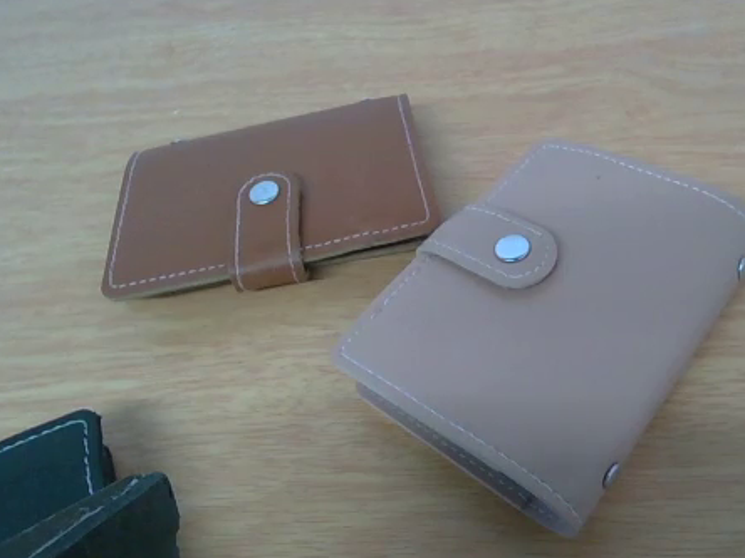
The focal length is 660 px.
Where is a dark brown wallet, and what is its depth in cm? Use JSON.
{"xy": [249, 205], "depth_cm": 21.0}
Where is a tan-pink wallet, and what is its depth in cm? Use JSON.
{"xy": [542, 322], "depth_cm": 17.1}
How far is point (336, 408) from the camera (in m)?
0.18
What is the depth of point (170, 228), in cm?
21.2
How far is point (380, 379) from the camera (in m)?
0.17
